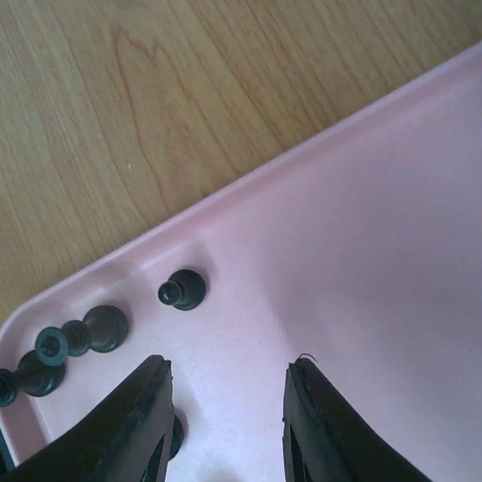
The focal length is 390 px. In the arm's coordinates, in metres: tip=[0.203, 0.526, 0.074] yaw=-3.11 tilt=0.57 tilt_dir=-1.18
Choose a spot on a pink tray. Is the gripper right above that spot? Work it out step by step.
Pink tray: at (382, 251)
Spot straight below the gripper: (264, 342)
Offset right in the image ≈ 0.042 m
Offset up in the image ≈ 0.034 m
Image right, in the arm's axes = (cos(yaw), sin(yaw)) = (cos(-3.11), sin(-3.11)) = (-1.000, -0.032)
Image up, in the arm's axes = (-sin(yaw), cos(yaw)) = (0.032, -1.000)
Move = offset right × image right + offset up × image up = 0.042 × (-1.000, -0.032) + 0.034 × (0.032, -1.000) = (-0.041, -0.035) m
New position = tip + move = (0.203, 0.526) + (-0.041, -0.035) = (0.162, 0.491) m
Length of the move = √((-0.041)² + (-0.035)²) = 0.054 m
Lined up (within 0.02 m)? 0.054 ≥ 0.02, so no
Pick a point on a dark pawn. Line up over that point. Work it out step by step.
Dark pawn: at (102, 330)
Spot straight below the gripper: (264, 342)
Offset right in the image ≈ -0.060 m
Offset up in the image ≈ 0.004 m
Image right, in the arm's axes = (cos(yaw), sin(yaw)) = (cos(-3.11), sin(-3.11)) = (-1.000, -0.032)
Image up, in the arm's axes = (-sin(yaw), cos(yaw)) = (0.032, -1.000)
Move = offset right × image right + offset up × image up = -0.060 × (-1.000, -0.032) + 0.004 × (0.032, -1.000) = (0.060, -0.002) m
New position = tip + move = (0.203, 0.526) + (0.060, -0.002) = (0.263, 0.524) m
Length of the move = √(0.060² + (-0.002)²) = 0.060 m
Lined up before moving (within 0.02 m)? 0.060 ≥ 0.02, so no
